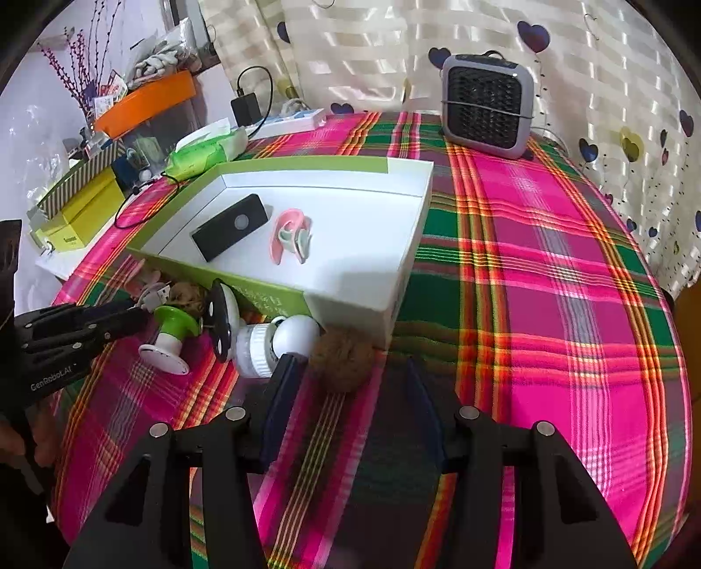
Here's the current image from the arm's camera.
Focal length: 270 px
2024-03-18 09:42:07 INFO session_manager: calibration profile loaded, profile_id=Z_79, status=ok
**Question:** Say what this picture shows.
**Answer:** A robot gripper reaches over a table with a plaid cloth, where an open box and various small objects sit in front of a pale curtain.

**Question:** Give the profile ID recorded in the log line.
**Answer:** The profile ID is Z_79.

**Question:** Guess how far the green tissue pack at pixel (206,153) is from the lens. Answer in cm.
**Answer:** 33.4 cm

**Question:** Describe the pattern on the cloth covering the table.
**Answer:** The cloth has a bright plaid pattern with pink, green, yellow and orange stripes.

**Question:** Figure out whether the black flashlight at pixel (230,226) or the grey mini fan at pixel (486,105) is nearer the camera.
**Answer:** the black flashlight

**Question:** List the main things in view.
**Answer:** Open box, black block, pink clip, spool, white ball, brown ball, green pack, grey heater-like device, curtain, grippers

